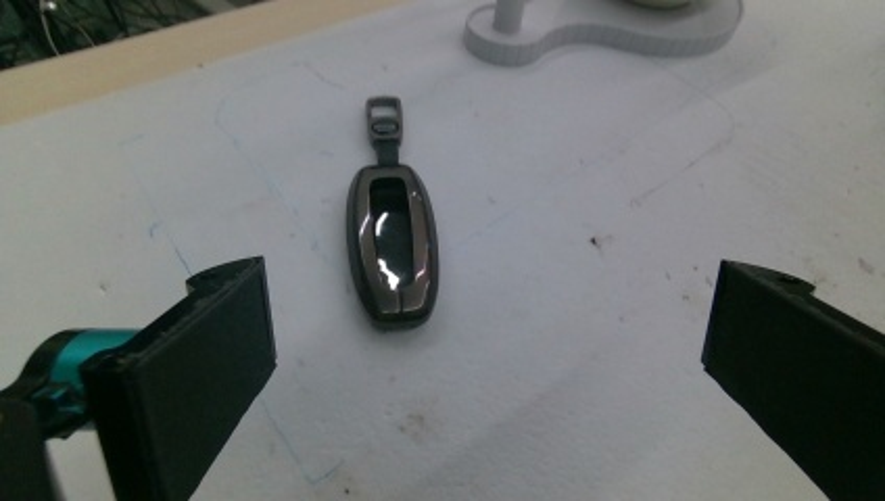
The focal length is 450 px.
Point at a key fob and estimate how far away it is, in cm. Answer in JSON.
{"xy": [391, 226], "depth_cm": 20.9}
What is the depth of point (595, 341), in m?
0.199
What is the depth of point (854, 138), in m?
0.303
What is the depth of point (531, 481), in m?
0.164
